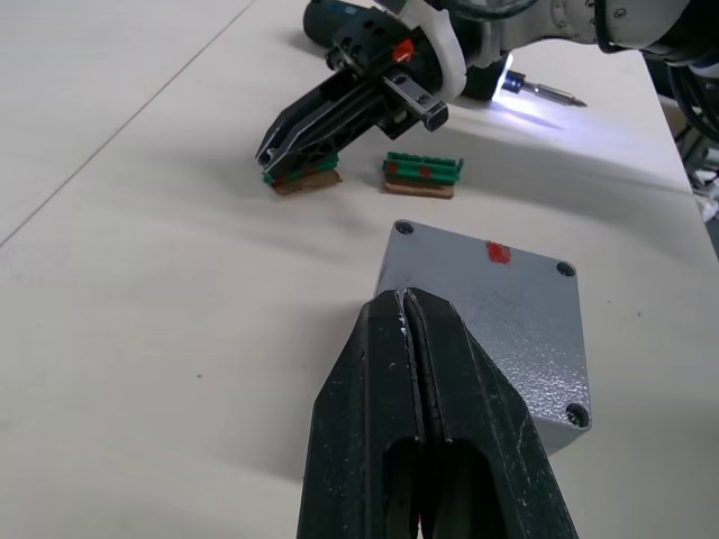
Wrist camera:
1. Which is nearer in depth, the lid at pixel (491, 303) or the electric screwdriver at pixel (495, 84)?
A: the lid
B: the electric screwdriver
A: the lid
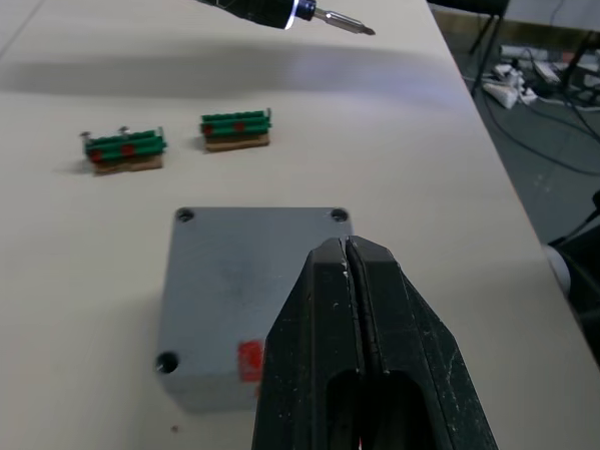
2. Which is nearer in depth, the spot at pixel (504, 76) or the flat grey plastic lid at pixel (251, 271)?
A: the spot at pixel (504, 76)
B: the flat grey plastic lid at pixel (251, 271)
B: the flat grey plastic lid at pixel (251, 271)
